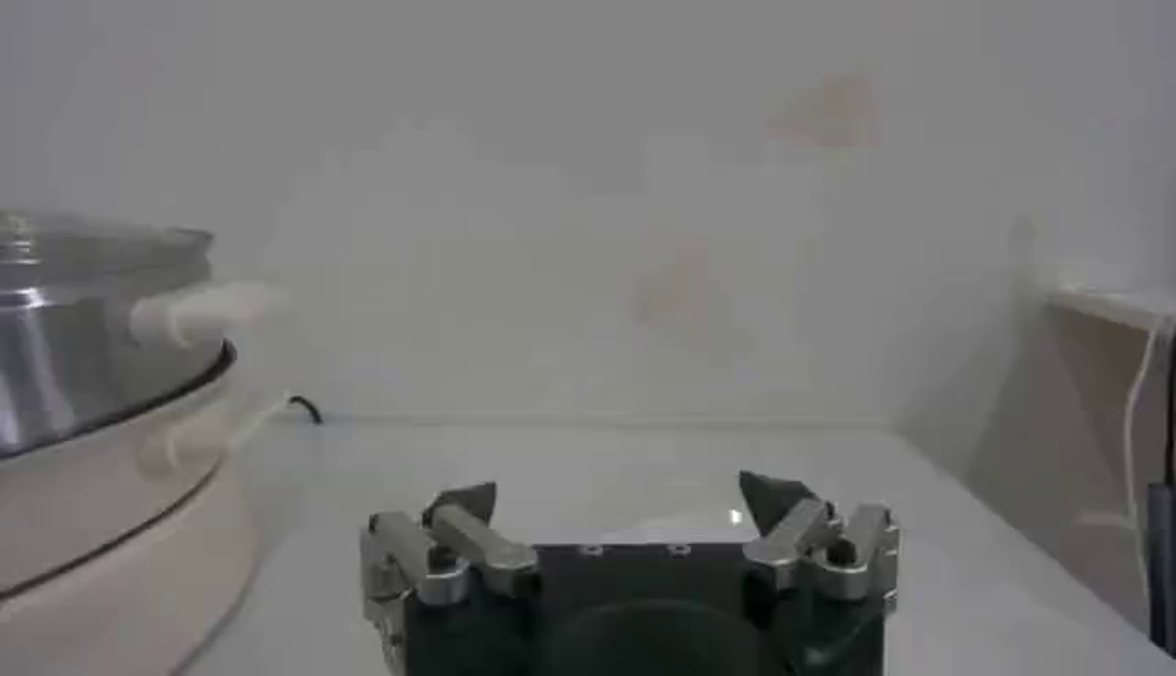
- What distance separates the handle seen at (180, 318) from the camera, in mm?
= 271
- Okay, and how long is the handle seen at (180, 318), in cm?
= 7.8
